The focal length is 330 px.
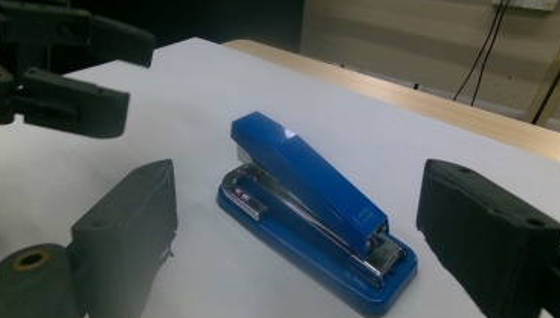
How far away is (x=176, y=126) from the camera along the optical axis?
0.322 meters

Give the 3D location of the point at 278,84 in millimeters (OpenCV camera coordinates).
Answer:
(-2, -89, 398)

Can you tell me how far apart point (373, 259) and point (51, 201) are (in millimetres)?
226

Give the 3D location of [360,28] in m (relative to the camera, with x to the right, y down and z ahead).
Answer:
(0.352, -0.572, 1.457)

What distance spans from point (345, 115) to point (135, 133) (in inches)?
8.17

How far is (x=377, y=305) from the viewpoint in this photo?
167mm

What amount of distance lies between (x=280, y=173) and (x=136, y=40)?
0.425 feet

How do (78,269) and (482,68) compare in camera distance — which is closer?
(78,269)

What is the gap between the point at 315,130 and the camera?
0.316m

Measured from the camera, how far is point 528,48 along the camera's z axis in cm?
115.0

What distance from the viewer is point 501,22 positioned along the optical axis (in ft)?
3.799

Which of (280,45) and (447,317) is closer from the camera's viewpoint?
(447,317)

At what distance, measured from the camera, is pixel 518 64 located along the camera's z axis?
1190mm

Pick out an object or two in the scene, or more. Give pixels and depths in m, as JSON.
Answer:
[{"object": "stapler", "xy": [312, 204], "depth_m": 0.186}]

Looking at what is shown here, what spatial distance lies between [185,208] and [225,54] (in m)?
0.319

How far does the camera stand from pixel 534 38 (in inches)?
44.49

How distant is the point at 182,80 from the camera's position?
1.348 feet

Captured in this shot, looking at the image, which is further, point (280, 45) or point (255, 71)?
point (280, 45)
